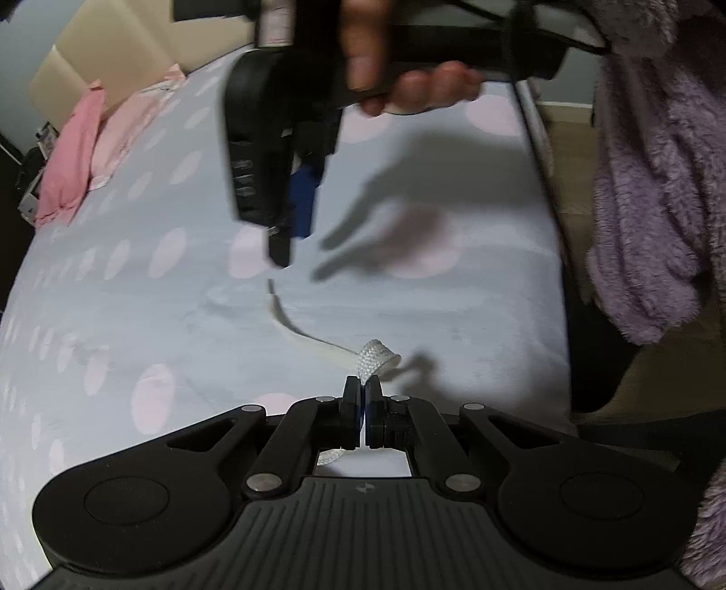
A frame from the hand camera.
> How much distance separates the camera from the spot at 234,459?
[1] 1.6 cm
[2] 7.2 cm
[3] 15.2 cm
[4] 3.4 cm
2
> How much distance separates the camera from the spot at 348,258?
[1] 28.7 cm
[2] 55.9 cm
1
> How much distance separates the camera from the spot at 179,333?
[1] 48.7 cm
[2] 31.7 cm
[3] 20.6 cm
2
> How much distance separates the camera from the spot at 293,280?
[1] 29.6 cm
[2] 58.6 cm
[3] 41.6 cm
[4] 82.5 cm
1
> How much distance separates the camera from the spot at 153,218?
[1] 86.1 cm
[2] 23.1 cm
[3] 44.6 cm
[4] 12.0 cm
3
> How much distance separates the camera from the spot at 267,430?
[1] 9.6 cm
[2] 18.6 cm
1
